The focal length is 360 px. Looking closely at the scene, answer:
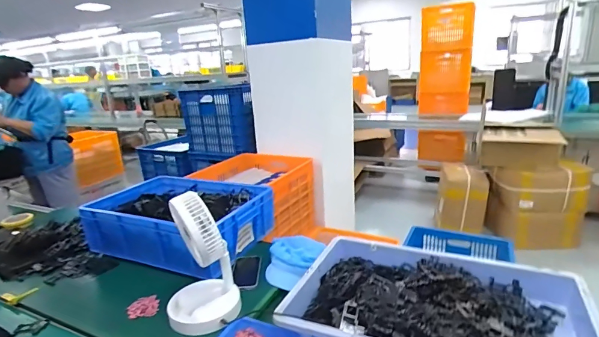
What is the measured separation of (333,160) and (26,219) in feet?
4.633

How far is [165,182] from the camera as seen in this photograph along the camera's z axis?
4.353ft

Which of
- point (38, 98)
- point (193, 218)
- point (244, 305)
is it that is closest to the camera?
point (193, 218)

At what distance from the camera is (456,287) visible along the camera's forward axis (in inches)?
30.76

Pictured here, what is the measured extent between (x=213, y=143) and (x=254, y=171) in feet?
1.104

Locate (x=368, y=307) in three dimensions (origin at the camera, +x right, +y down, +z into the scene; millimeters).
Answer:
(140, 279, 723)

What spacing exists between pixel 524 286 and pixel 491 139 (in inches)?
75.63

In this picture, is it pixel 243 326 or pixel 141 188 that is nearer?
pixel 243 326

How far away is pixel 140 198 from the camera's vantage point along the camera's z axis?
1245 millimetres

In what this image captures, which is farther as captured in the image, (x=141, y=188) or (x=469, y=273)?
(x=141, y=188)

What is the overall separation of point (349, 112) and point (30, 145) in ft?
5.741

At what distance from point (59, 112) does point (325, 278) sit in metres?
1.878

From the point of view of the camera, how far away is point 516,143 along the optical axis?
2403 millimetres

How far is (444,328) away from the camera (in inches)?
26.02

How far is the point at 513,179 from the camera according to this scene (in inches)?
96.41

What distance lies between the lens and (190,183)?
1.276m

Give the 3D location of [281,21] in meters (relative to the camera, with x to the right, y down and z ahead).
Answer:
(-0.094, -0.775, 1.896)

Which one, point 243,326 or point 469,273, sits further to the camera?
point 469,273

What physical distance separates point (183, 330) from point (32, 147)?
172.2 centimetres

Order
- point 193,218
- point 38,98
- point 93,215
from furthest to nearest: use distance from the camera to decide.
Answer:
point 38,98 → point 93,215 → point 193,218

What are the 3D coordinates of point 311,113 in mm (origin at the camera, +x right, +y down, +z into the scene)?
(67, -316, 2066)

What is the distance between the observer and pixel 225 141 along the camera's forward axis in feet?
6.792

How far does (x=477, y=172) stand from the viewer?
8.072 ft
